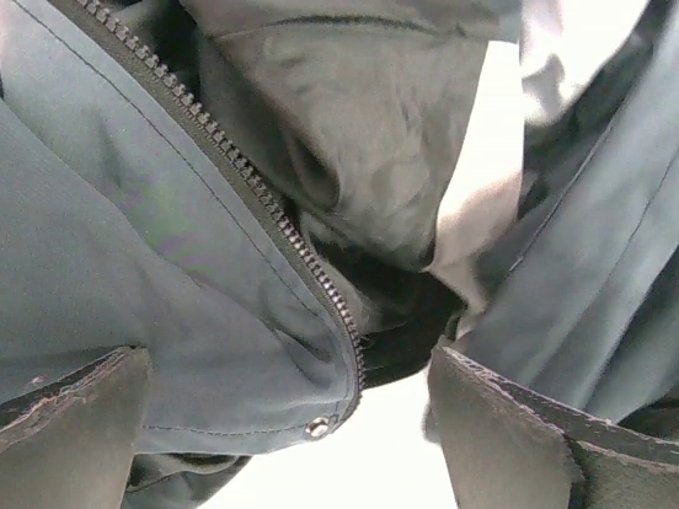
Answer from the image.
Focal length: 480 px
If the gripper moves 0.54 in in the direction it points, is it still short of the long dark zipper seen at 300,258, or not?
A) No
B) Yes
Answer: B) Yes
